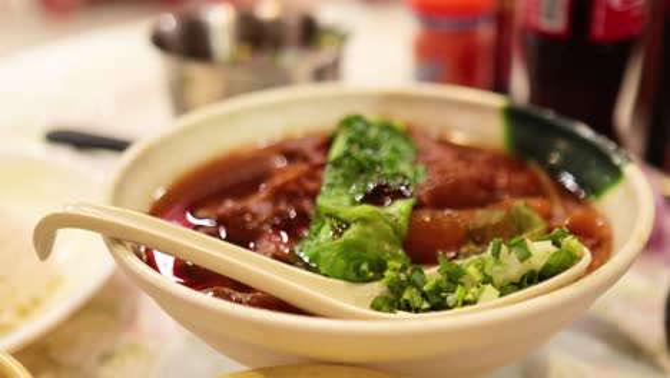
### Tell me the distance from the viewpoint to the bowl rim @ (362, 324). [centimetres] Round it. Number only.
35

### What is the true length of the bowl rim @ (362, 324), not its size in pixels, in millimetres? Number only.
167

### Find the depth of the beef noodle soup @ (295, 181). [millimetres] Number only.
454

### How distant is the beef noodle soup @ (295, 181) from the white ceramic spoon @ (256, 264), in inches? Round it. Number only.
3

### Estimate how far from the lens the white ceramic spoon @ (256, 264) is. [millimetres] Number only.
392

